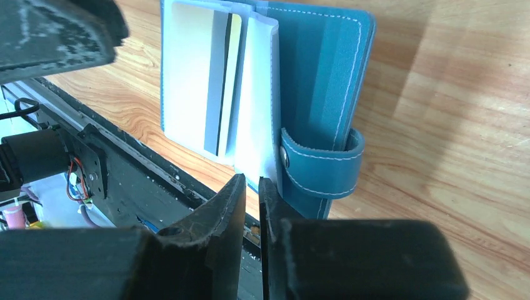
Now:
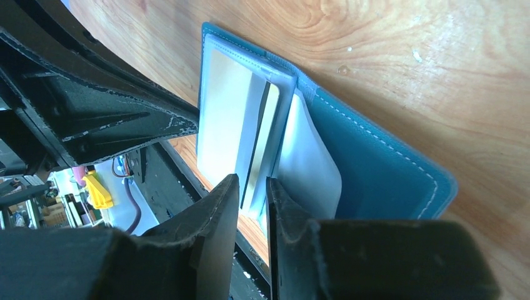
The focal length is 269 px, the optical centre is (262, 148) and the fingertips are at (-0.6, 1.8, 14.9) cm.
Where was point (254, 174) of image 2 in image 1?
[225, 119]
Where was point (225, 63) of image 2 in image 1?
[186, 11]
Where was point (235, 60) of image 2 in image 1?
[195, 4]
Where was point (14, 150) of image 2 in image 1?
out of view
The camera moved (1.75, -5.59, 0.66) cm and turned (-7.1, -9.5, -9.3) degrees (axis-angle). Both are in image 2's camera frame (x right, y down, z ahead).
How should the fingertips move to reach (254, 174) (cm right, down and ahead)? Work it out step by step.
Match in image 1: (225, 119)
Lens distortion: small
Corrected for the turn = (225, 119) rotated by (7.1, 9.5, 9.3) degrees = (277, 83)
Disparity in y = 83 - 174 = -91 px
Pixels from centre = 83 - 148 = -65 px
Depth = (focal length * move down - pixels from centre * move ahead) / disparity = (269 * (-5.59) - (-65) * 0.66) / (-91) = (-1503.71 - (-42.9)) / (-91) = -1460.81 / (-91) = 16.1 cm
Right of the camera = (x - centre x) * depth / focal length = (254 - 262) * 16.1 / 269 = -0.5 cm
Down from the camera = (y - centre y) * depth / focal length = (174 - 148) * 16.1 / 269 = 1.6 cm
From the fingertips = (right, down, depth) - fingertips = (-0.5, 1.6, 16.1) - (-0.6, 1.8, 14.9) = (0.1, -0.2, 1.2) cm
Would the fingertips close on that exact spot? maybe
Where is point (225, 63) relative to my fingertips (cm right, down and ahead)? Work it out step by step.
Match in image 1: (186, 11)
Lens distortion: small
Corrected for the turn = (186, 11) rotated by (7.1, 9.5, 9.3) degrees = (255, -37)
Disparity in y = -37 - 63 = -100 px
Pixels from centre = -37 - 148 = -185 px
Depth = (focal length * move down - pixels from centre * move ahead) / disparity = (269 * (-5.59) - (-185) * 0.66) / (-100) = (-1503.71 - (-122.1)) / (-100) = -1381.61 / (-100) = 13.8 cm
Right of the camera = (x - centre x) * depth / focal length = (225 - 262) * 13.8 / 269 = -1.9 cm
Down from the camera = (y - centre y) * depth / focal length = (63 - 148) * 13.8 / 269 = -4.4 cm
From the fingertips = (right, down, depth) - fingertips = (-1.9, -4.4, 13.8) - (-0.6, 1.8, 14.9) = (-1.3, -6.2, -1.1) cm
Would the fingertips close on that exact spot? no
